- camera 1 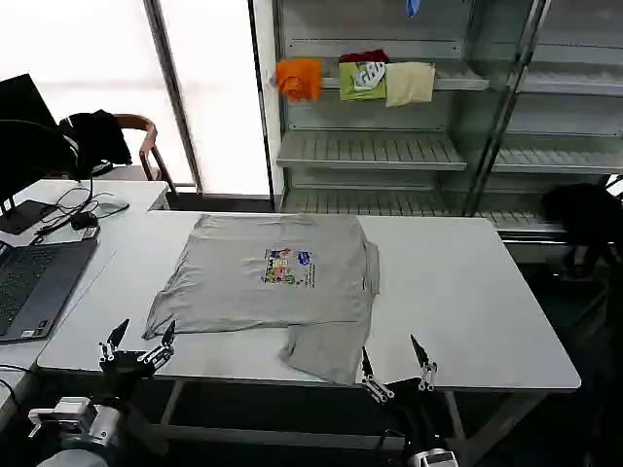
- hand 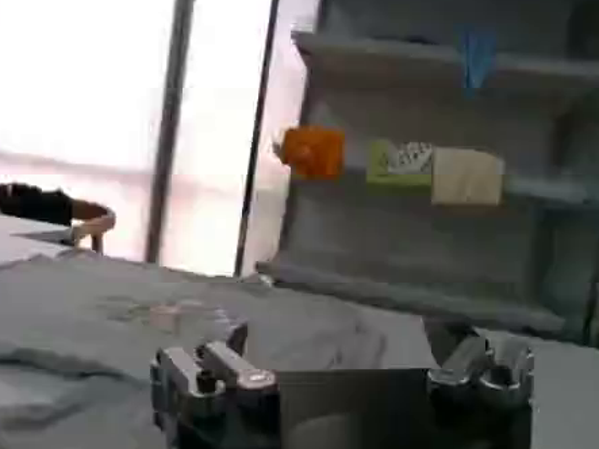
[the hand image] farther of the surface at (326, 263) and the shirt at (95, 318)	the surface at (326, 263)
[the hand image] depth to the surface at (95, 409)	1.2 feet
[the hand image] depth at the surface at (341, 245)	5.6 feet
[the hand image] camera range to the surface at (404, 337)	2.1 feet
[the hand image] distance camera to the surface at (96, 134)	7.3 feet
